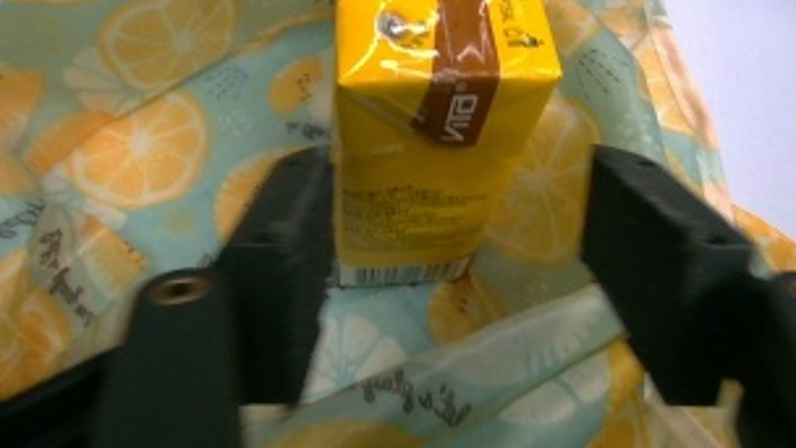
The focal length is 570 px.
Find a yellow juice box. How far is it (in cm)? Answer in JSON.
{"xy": [446, 56], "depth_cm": 10.0}
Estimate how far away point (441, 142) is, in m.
0.113
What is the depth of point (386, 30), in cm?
10.1
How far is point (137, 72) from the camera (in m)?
0.189
